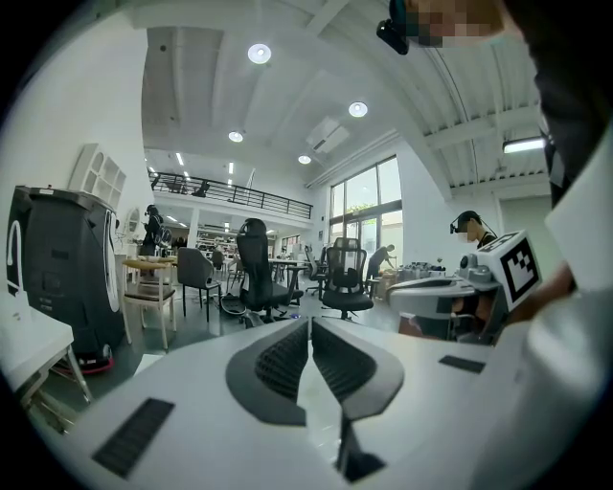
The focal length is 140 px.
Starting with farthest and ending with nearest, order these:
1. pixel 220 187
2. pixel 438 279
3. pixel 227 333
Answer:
pixel 220 187 → pixel 227 333 → pixel 438 279

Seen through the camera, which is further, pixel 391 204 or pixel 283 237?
pixel 283 237

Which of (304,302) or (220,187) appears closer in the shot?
(304,302)

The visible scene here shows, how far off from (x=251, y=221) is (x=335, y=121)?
5007 millimetres

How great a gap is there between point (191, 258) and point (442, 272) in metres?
3.910

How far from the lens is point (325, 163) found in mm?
6113

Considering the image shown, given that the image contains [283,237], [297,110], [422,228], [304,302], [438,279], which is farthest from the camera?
[283,237]

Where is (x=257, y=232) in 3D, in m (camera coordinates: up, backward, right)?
(0.113, -1.165, -0.423)

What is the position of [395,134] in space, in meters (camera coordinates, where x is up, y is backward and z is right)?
(3.545, -3.534, 2.761)

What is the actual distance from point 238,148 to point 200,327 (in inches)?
270.18

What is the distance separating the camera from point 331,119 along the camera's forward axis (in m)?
3.896

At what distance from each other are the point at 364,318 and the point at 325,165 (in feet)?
20.822

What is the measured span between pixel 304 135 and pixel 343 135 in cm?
158.9

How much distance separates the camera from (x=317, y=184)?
694.9 cm

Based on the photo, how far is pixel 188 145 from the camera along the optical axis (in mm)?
4215

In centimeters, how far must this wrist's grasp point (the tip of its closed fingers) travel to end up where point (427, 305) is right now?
12.1

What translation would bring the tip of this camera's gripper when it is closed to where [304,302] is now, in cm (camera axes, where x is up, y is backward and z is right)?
(-101.3, -247.9, -8.3)

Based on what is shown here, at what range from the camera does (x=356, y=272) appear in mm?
1751

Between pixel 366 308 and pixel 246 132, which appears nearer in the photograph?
pixel 366 308

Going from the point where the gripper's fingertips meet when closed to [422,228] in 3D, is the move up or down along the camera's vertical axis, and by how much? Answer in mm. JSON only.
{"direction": "up", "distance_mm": 508}

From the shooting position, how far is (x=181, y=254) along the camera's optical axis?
1.221 m

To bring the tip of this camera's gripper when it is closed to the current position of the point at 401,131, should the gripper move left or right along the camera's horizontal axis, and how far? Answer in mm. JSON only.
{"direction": "right", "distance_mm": 1146}

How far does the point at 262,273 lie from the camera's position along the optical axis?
1.179 metres

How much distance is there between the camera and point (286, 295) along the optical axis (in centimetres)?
130.5

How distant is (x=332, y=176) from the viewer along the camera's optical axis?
6.221 meters

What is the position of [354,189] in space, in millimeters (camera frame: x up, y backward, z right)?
(2310, -5636, 1931)

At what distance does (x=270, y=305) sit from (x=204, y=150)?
693.7 cm
